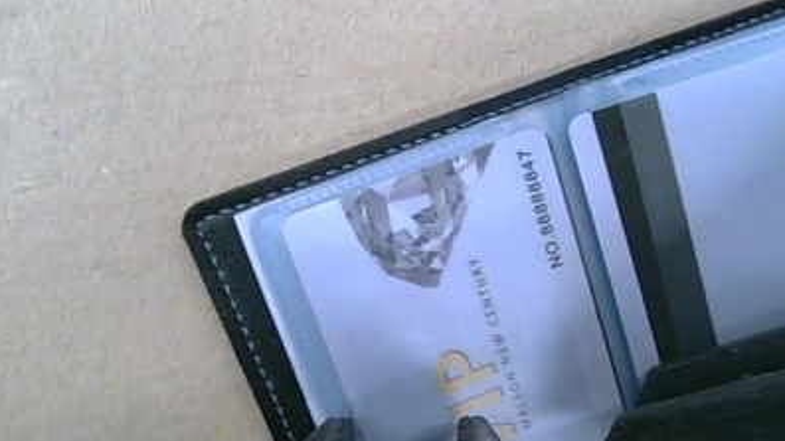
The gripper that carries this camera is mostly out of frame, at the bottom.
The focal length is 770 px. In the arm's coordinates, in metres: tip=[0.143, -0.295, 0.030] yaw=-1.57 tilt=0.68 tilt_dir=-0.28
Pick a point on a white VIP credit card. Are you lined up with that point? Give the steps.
White VIP credit card: pixel (443, 277)
Where the gripper would land, going straight down: (397, 421)
Offset right in the image ~ 0.009 m
Offset up in the image ~ 0.029 m
Image right, in the arm's axes = (cos(yaw), sin(yaw)) = (cos(-1.57), sin(-1.57)) = (0.001, -1.000)
Image up, in the arm's axes = (-sin(yaw), cos(yaw)) = (1.000, 0.001)
Move = offset right * image right + offset up * image up = 0.009 * (0.001, -1.000) + 0.029 * (1.000, 0.001) = (0.029, -0.009) m
Goal = tip + move = (0.143, -0.295) + (0.029, -0.009) = (0.172, -0.304) m
Distance to move = sqrt(0.029**2 + (-0.009)**2) = 0.030 m
Lined up (within 0.02 m)? 0.030 >= 0.02, so no
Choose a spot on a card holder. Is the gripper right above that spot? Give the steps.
Card holder: pixel (631, 175)
Where the gripper would land, going straight down: (397, 421)
Offset right in the image ~ 0.046 m
Offset up in the image ~ 0.049 m
Image right, in the arm's axes = (cos(yaw), sin(yaw)) = (cos(-1.57), sin(-1.57)) = (0.001, -1.000)
Image up, in the arm's axes = (-sin(yaw), cos(yaw)) = (1.000, 0.001)
Move = offset right * image right + offset up * image up = 0.046 * (0.001, -1.000) + 0.049 * (1.000, 0.001) = (0.049, -0.046) m
Goal = tip + move = (0.143, -0.295) + (0.049, -0.046) = (0.192, -0.341) m
Distance to move = sqrt(0.049**2 + (-0.046)**2) = 0.067 m
Lined up (within 0.02 m)? 0.067 >= 0.02, so no
